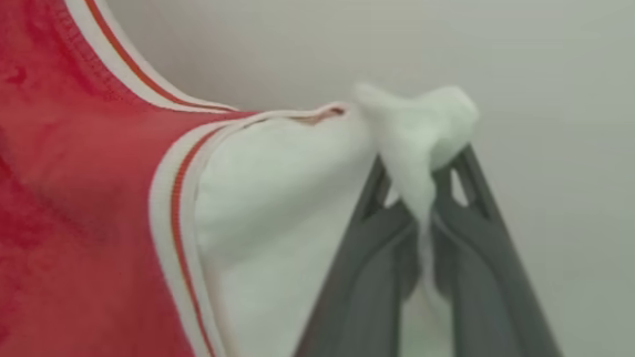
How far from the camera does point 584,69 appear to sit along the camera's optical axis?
0.241m

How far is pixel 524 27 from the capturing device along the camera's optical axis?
243 millimetres

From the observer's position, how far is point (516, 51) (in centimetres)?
25.0

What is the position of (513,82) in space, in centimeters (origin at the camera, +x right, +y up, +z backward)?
(9.8, 4.8, -25.7)

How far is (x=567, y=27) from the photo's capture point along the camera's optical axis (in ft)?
0.770

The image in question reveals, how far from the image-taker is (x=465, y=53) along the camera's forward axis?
10.19 inches

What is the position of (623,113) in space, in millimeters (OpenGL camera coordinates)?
(150, 31, -243)

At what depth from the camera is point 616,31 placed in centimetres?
22.7

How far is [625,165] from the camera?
253 millimetres

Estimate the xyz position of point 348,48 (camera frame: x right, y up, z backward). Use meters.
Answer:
(0.016, 0.068, -0.279)

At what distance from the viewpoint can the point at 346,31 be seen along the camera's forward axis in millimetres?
276

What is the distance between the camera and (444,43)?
0.260 m
